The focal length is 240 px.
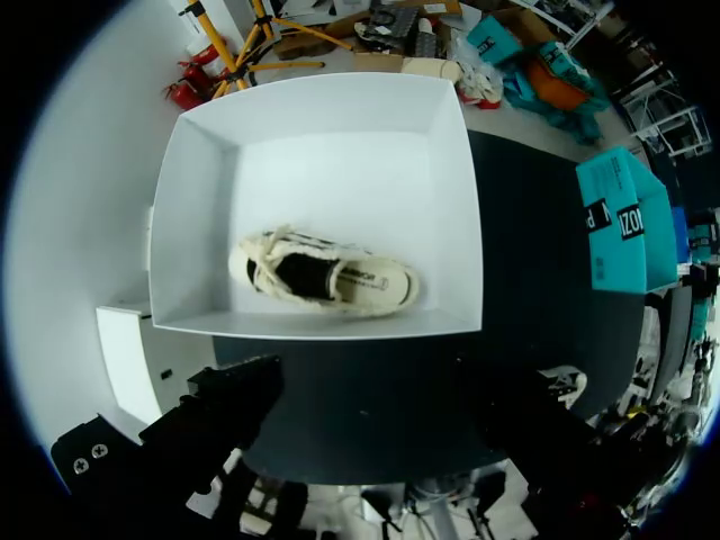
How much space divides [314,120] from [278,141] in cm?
8.0

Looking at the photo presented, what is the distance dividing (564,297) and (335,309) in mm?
433

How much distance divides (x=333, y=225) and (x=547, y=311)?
41.1 centimetres

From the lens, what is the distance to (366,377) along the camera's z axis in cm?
34.4

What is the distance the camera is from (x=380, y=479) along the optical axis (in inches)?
13.66

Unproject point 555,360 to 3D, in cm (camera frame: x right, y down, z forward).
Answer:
(38.5, 17.2, 34.9)

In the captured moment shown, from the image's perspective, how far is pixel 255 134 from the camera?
31.0 cm

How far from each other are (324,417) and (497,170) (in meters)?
0.522

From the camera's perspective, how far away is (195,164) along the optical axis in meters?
0.266

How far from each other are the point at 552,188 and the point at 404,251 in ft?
1.158

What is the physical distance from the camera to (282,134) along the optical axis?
1.061ft

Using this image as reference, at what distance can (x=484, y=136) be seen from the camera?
0.345 meters

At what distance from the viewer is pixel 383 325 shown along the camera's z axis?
254 mm

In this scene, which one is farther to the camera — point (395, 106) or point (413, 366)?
point (413, 366)

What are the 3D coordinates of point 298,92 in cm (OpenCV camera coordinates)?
(-8.6, -23.3, 22.7)

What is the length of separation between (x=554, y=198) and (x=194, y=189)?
0.643m

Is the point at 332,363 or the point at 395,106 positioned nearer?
the point at 395,106

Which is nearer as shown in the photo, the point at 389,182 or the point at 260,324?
the point at 260,324

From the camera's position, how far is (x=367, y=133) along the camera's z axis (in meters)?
0.337

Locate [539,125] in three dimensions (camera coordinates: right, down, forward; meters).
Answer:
(1.223, -1.068, 1.088)

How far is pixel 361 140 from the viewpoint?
0.337m
